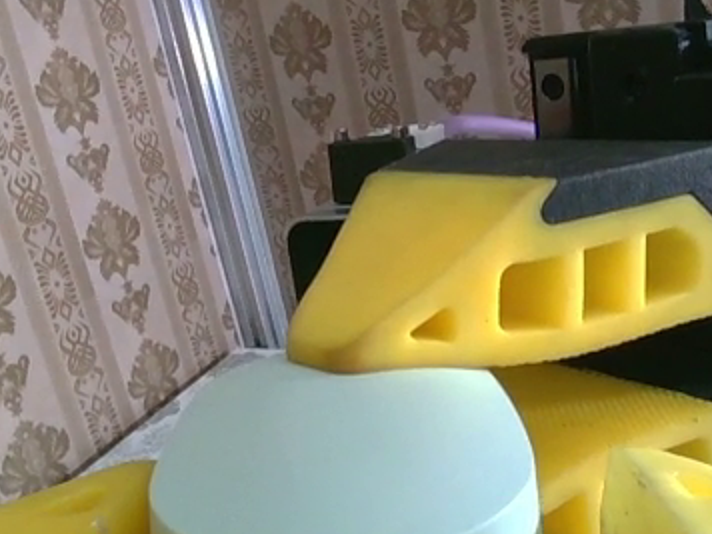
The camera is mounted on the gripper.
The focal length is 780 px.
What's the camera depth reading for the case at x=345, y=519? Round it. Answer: About 3 in.
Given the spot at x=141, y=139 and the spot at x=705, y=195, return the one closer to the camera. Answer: The spot at x=705, y=195.
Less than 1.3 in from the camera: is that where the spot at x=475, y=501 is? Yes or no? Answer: no
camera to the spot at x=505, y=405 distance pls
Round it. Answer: Its depth is about 3 in.
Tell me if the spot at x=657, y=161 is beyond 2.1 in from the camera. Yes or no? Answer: yes
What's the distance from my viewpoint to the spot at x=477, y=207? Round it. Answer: About 4 in.
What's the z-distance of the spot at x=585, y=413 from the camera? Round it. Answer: Close to 5 in.
